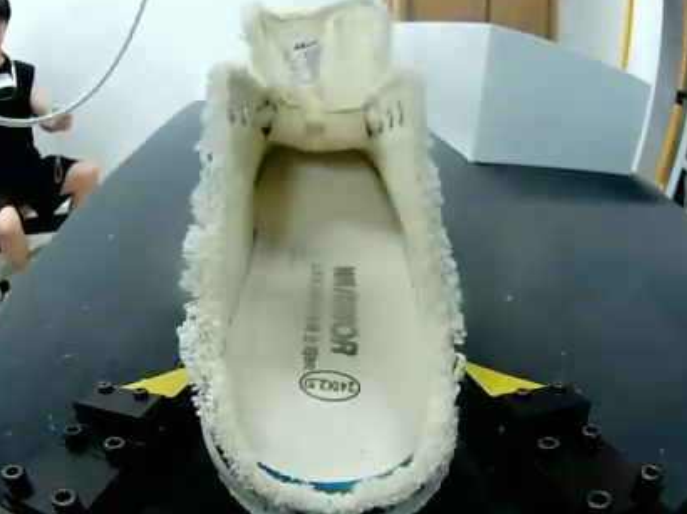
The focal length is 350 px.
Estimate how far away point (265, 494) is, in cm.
6.0
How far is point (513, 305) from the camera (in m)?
0.16
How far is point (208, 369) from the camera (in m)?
0.07
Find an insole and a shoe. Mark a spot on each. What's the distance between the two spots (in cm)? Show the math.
Insole: pixel (330, 389), depth: about 9.5 cm
Shoe: pixel (324, 327), depth: about 11.7 cm
Offset across the image: about 1.3 cm
Depth offset = 11.7 - 9.5 = 2.2 cm
Straight-line distance = sqrt(offset across the image^2 + depth offset^2) = sqrt(1.3^2 + 2.2^2) = 2.6 cm
